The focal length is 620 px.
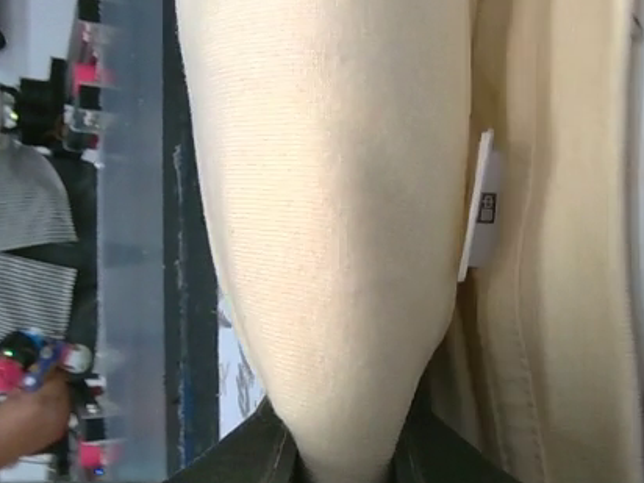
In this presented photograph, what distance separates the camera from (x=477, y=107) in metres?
0.14

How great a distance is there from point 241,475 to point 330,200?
4.1 centimetres

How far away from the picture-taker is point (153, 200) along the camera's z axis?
1.545 ft

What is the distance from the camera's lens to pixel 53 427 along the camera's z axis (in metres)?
0.92

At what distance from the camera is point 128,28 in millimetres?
592

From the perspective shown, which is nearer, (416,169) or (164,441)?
(416,169)

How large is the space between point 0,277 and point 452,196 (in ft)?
3.11

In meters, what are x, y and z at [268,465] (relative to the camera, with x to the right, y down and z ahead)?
(-0.008, 0.031, 0.084)

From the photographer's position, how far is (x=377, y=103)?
0.312ft

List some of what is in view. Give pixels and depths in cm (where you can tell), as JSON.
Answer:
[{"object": "white label", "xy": [482, 208]}, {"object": "t-shirt", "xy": [341, 232], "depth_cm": 9.2}]

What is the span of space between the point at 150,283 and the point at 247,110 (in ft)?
1.33

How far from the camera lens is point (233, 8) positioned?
0.10 m

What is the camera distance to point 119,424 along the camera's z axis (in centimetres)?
64.3

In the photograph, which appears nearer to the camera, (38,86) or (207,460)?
(207,460)

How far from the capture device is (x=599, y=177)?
4.18 inches

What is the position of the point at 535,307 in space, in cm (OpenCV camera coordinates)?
(4.2, 1.3, 11.8)

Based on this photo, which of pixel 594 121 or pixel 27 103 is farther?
pixel 27 103

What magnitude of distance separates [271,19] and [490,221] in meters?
0.06
